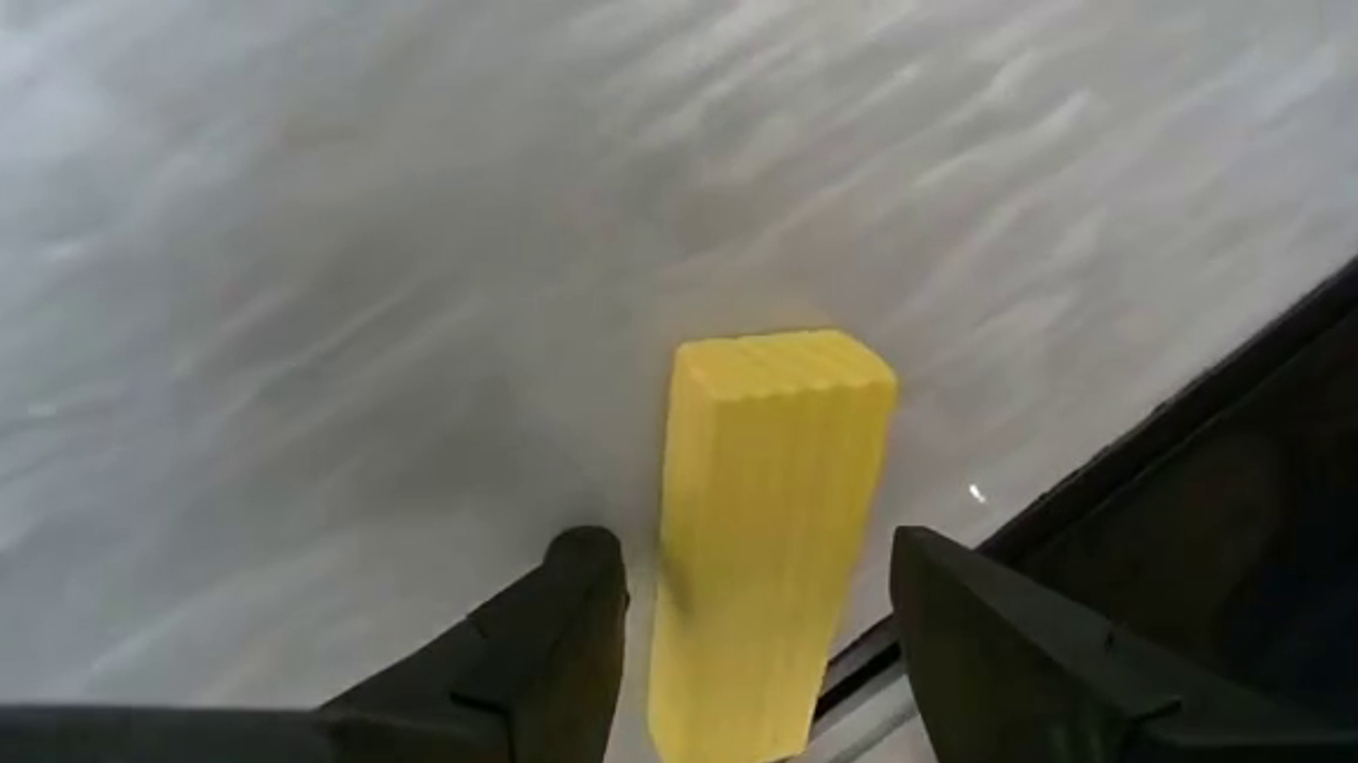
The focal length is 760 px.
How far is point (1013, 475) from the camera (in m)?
0.122
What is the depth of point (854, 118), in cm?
8.1
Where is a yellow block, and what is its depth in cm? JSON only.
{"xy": [781, 397], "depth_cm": 8.3}
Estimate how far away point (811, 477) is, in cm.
9.0
